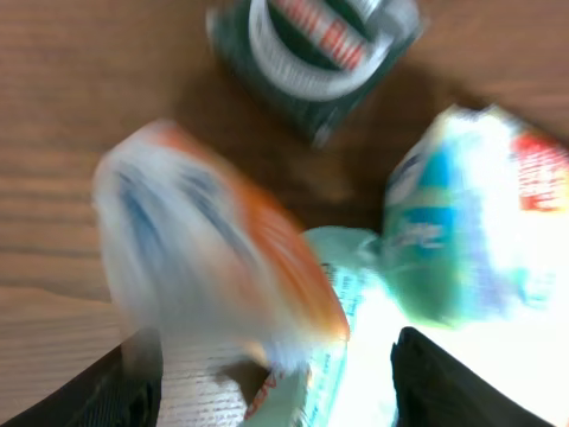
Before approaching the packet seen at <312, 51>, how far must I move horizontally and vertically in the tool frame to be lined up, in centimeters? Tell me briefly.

Shift 1.5 centimeters right and 6.4 centimeters up.

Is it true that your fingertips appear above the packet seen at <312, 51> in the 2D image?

No.

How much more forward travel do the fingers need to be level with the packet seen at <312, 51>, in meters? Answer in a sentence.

The approach-axis offset between the TCP and the packet seen at <312, 51> is 0.087 meters.

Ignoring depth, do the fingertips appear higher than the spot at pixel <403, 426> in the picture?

Yes.

